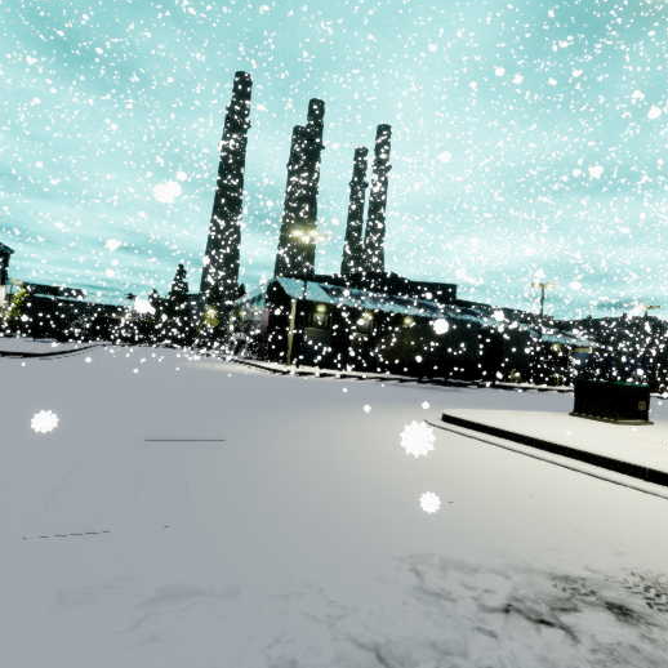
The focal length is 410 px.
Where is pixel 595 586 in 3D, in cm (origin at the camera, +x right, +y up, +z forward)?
(176, -169, 264)

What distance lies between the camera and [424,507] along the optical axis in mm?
2748

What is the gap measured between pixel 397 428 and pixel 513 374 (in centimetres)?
3863

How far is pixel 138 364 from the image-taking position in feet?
75.6

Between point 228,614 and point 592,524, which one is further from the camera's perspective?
point 592,524

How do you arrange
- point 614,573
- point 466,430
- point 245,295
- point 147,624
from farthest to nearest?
point 245,295, point 466,430, point 614,573, point 147,624

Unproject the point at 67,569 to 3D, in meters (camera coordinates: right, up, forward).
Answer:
(-1.55, -1.38, 2.53)

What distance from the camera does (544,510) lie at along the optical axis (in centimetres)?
407

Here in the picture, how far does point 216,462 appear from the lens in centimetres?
501

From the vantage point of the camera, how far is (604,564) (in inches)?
118

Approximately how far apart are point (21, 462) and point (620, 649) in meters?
5.33

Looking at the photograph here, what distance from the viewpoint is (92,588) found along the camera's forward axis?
236 centimetres

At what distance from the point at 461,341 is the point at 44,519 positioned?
26.4 meters

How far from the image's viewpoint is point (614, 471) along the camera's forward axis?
5756mm

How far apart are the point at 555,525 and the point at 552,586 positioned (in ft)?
4.00

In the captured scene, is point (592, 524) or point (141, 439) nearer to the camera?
point (592, 524)

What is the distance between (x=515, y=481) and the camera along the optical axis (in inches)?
201

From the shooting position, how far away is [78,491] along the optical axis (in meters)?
3.76

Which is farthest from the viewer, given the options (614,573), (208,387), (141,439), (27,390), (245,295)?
(245,295)

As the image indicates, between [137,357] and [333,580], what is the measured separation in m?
30.8

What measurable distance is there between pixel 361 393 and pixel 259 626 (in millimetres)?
14116

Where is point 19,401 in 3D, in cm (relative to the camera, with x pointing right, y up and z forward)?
(-592, -130, 826)

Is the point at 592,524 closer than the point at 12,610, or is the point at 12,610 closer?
the point at 12,610
